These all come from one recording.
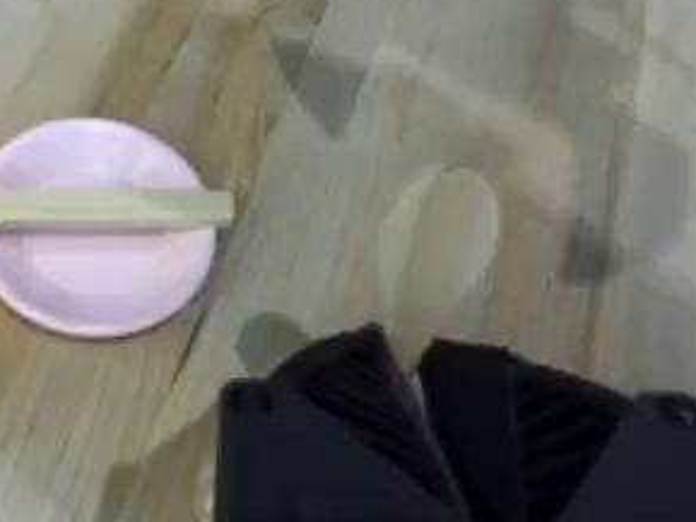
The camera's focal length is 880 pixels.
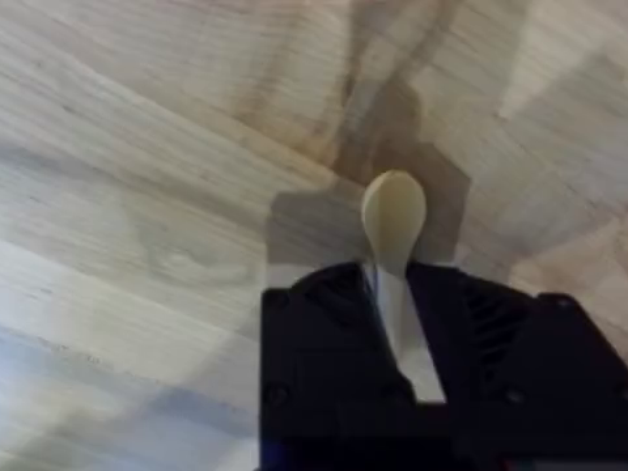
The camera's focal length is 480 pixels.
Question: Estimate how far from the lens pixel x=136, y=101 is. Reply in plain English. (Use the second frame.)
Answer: Seen from the camera, pixel x=136, y=101 lies at a depth of 16.4 cm.

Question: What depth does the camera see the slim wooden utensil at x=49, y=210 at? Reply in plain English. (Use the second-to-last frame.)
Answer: The slim wooden utensil at x=49, y=210 appears at a camera distance of 26.3 cm.

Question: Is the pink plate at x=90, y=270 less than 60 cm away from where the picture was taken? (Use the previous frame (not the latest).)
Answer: Yes.

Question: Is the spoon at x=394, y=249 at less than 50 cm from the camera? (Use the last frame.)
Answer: Yes.

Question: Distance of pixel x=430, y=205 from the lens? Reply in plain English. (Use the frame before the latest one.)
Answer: The estimated depth of pixel x=430, y=205 from the camera is 33.8 cm.

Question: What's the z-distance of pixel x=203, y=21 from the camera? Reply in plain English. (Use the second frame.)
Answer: Pixel x=203, y=21 lies at roughly 15.4 cm from the camera.

